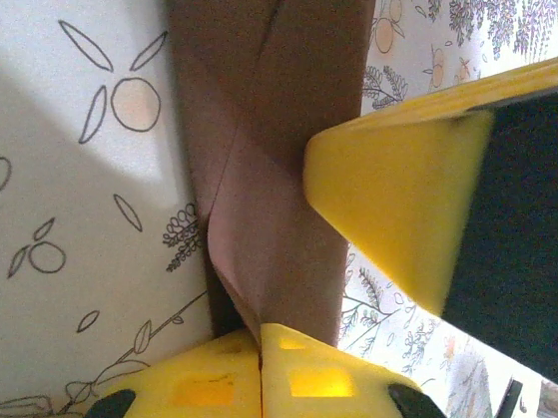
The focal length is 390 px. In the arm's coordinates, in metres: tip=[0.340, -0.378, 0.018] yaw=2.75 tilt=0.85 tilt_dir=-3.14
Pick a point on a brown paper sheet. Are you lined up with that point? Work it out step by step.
Brown paper sheet: at (271, 37)
Going straight down, the gripper lands at: (249, 339)
Gap right in the picture ≈ 0.003 m
Gap up in the picture ≈ 0.071 m
Picture right, in the arm's axes = (cos(yaw), sin(yaw)) = (cos(2.75), sin(2.75)) = (-0.924, 0.382)
Picture up, in the arm's axes = (-sin(yaw), cos(yaw)) = (-0.382, -0.924)
Move = gap right × picture right + gap up × picture up = 0.003 × (-0.924, 0.382) + 0.071 × (-0.382, -0.924) = (-0.030, -0.064) m
Goal = tip + move = (0.340, -0.378) + (-0.030, -0.064) = (0.310, -0.442) m
Distance to move = √((-0.030)² + (-0.064)²) = 0.071 m
Lined up (within 0.02 m)? 0.071 ≥ 0.02, so no
